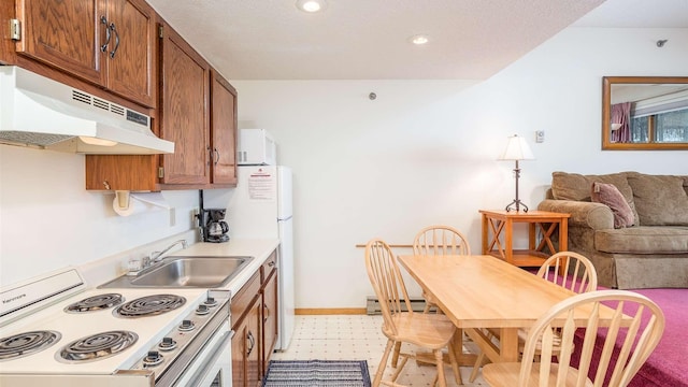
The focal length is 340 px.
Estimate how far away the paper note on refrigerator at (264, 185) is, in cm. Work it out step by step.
Opposite edges: (262, 167), (262, 200)
Real span ≈ 26.2 cm
Span in the image = 200 - 167 = 33 px
Depth = focal length × real span / span in the image = 340 × 26.2 / 33 = 269.9 cm
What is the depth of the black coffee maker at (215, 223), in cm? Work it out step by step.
Opposite edges: (215, 208), (215, 242)
Real span ≈ 26.5 cm
Span in the image = 242 - 208 = 34 px
Depth = focal length × real span / span in the image = 340 × 26.5 / 34 = 265.0 cm
